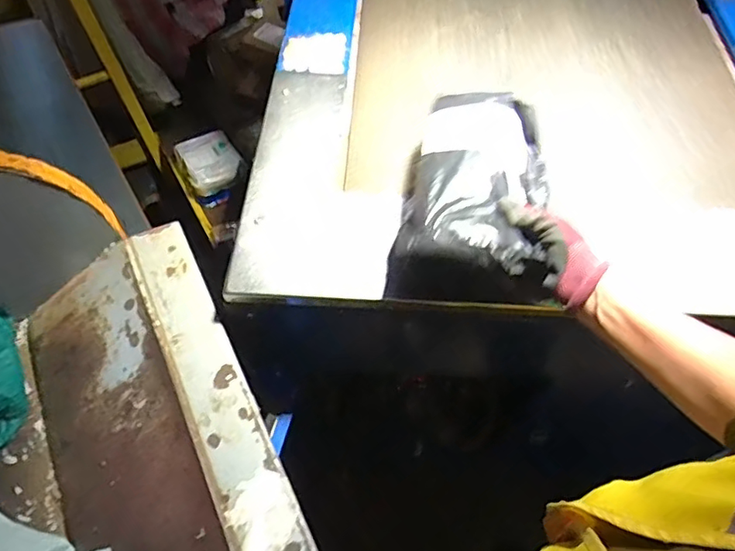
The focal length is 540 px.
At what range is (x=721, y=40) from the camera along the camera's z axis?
966 mm

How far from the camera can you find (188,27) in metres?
1.879

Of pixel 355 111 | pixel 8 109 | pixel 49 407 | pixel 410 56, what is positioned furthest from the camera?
pixel 8 109

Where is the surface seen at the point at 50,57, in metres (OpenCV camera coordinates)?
(-0.740, -0.510, 1.302)

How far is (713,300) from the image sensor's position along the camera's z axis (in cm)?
82.5

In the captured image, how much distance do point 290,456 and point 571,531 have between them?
99.6 cm

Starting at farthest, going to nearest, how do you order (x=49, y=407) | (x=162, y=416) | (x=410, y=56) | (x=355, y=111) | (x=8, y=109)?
(x=8, y=109)
(x=410, y=56)
(x=355, y=111)
(x=49, y=407)
(x=162, y=416)

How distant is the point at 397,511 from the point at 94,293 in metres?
0.856

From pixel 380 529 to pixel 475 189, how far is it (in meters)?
0.958

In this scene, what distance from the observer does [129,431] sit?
585 millimetres

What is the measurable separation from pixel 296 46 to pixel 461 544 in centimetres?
106.1

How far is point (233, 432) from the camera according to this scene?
1.826ft

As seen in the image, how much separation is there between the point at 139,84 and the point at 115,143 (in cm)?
41.9

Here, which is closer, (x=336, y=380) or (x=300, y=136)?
(x=300, y=136)

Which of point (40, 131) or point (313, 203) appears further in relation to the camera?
point (40, 131)

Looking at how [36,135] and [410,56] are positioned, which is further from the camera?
[36,135]

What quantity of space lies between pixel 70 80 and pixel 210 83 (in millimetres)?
770

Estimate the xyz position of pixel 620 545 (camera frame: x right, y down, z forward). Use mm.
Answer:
(145, 154, 299)

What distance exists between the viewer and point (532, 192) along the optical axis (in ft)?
1.895

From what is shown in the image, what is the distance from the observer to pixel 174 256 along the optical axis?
0.682 m

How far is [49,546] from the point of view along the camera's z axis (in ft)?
1.809

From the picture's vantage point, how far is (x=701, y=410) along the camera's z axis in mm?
444

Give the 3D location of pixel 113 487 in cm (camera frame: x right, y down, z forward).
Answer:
(-26.6, 22.2, 56.9)
